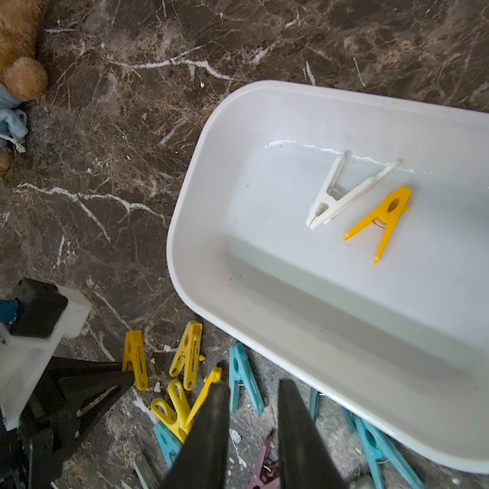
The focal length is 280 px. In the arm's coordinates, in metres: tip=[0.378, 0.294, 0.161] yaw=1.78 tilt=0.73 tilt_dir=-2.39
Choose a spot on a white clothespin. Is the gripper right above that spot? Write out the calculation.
White clothespin: at (331, 200)
Going straight down, the gripper lands at: (326, 331)
Offset right in the picture ≈ 0.009 m
Offset up in the picture ≈ 0.093 m
Picture right, in the arm's axes = (cos(yaw), sin(yaw)) = (cos(1.78), sin(1.78)) = (-0.208, 0.978)
Picture up, in the arm's axes = (-sin(yaw), cos(yaw)) = (-0.978, -0.208)
Move = offset right × picture right + offset up × picture up = 0.009 × (-0.208, 0.978) + 0.093 × (-0.978, -0.208) = (-0.093, -0.011) m
Goal = tip + move = (0.378, 0.294) + (-0.093, -0.011) = (0.285, 0.283) m
Distance to move = √((-0.093)² + (-0.011)²) = 0.094 m
Lined up (within 0.02 m)? 0.094 ≥ 0.02, so no
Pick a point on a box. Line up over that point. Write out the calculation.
Box: at (190, 231)
Going straight down, the gripper lands at: (326, 331)
Offset right in the picture ≈ -0.100 m
Offset up in the picture ≈ 0.073 m
Picture right, in the arm's axes = (cos(yaw), sin(yaw)) = (cos(1.78), sin(1.78)) = (-0.208, 0.978)
Picture up, in the arm's axes = (-sin(yaw), cos(yaw)) = (-0.978, -0.208)
Move = offset right × picture right + offset up × picture up = -0.100 × (-0.208, 0.978) + 0.073 × (-0.978, -0.208) = (-0.051, -0.113) m
Goal = tip + move = (0.378, 0.294) + (-0.051, -0.113) = (0.327, 0.181) m
Distance to move = √((-0.051)² + (-0.113)²) = 0.124 m
Already lined up (within 0.02 m)? 0.124 ≥ 0.02, so no
